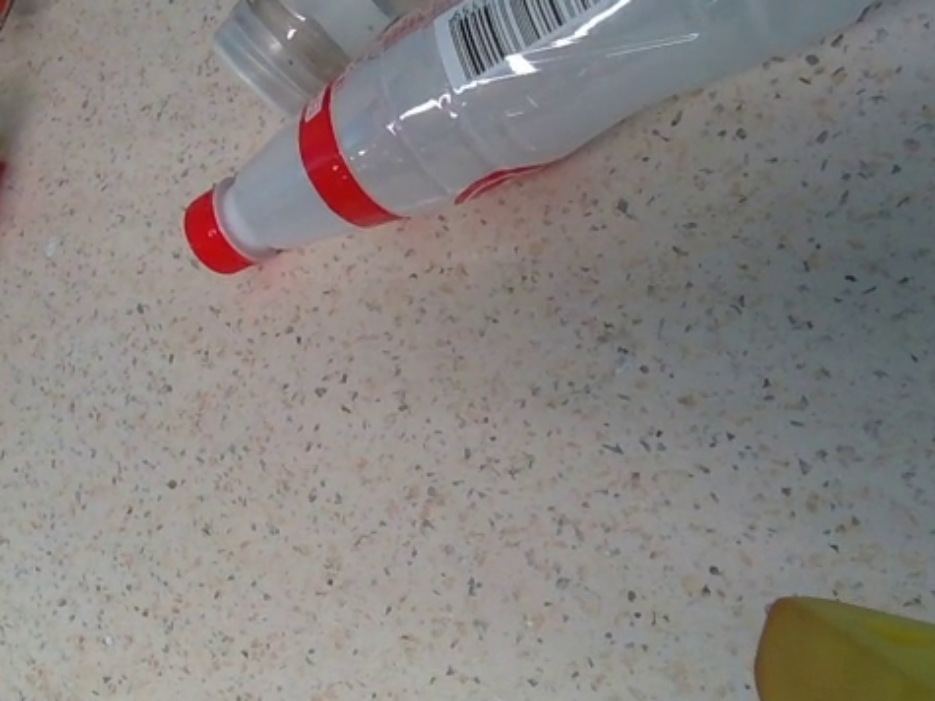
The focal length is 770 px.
How far must the end effector move forward until its tips are level with the red-capped bottle at (x=556, y=52)? -> roughly 125 mm
Is the target, the red-capped bottle at (x=556, y=52), left or right of where the fingers are? -> right
